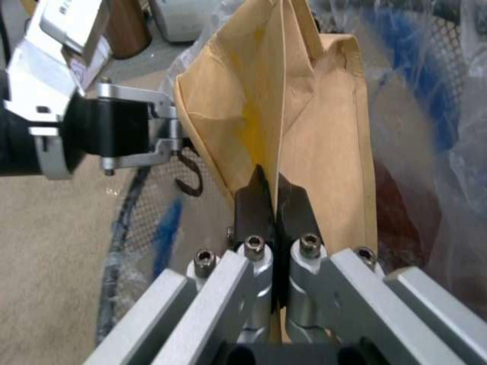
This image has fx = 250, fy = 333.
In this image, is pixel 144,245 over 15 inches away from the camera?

nope

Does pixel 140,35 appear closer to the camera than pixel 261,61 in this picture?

nope

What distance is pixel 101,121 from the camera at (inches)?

5.8 inches

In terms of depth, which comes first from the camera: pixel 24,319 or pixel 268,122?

pixel 268,122

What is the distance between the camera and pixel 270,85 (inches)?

5.0 inches

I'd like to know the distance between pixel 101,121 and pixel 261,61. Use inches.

3.8 inches

